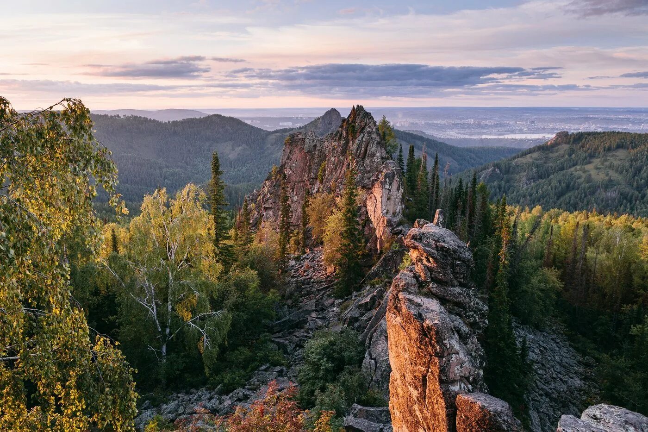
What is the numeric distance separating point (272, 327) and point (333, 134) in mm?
47851

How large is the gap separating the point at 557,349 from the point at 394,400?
170 feet

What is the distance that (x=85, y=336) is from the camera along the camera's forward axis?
736 cm

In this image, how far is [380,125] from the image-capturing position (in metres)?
71.1

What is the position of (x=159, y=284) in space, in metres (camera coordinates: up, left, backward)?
(-4.64, 11.03, -25.95)

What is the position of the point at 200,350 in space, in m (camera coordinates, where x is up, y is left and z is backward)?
(-9.08, 8.37, -26.09)

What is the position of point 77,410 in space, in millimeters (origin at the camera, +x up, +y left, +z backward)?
(-3692, 4684, -7348)

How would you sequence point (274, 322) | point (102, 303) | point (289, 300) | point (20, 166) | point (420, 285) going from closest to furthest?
point (20, 166) → point (420, 285) → point (102, 303) → point (274, 322) → point (289, 300)

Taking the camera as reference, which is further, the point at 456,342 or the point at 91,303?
the point at 91,303

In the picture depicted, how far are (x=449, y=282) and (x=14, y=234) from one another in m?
14.9

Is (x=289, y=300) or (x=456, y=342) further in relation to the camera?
(x=289, y=300)

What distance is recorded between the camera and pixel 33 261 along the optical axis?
7.02 m

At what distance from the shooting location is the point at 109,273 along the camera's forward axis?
2633 centimetres

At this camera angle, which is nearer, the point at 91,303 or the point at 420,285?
the point at 420,285

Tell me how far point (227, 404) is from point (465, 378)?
54.1 ft

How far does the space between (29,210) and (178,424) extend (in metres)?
16.5

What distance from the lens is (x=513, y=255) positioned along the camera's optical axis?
62.8 m

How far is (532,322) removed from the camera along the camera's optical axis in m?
59.6

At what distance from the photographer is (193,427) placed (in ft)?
53.1

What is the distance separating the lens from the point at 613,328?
60281 mm

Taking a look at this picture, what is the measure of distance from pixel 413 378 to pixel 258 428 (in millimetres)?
5649

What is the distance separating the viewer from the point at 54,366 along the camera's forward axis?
686 centimetres

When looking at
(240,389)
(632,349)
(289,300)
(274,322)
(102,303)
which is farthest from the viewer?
(632,349)
